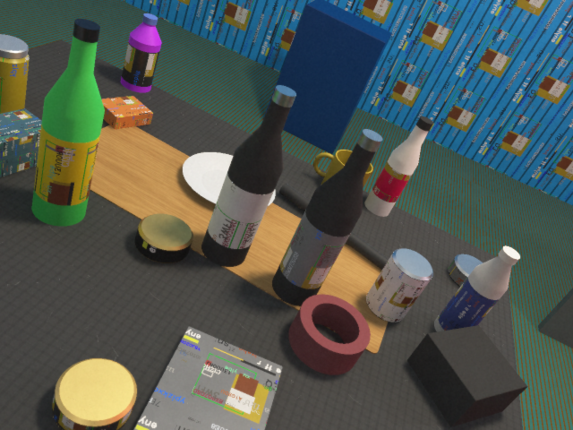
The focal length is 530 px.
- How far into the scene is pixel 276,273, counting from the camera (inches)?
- around 33.9 inches
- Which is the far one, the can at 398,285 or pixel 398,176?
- pixel 398,176
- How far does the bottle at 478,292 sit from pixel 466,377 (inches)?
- around 6.1 inches
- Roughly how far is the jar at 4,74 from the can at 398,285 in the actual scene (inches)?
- around 29.2 inches
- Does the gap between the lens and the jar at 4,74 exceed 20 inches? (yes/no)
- yes
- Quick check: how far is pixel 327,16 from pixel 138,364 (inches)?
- around 87.4 inches
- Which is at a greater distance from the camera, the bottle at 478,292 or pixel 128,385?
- the bottle at 478,292
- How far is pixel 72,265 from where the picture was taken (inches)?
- around 29.8 inches
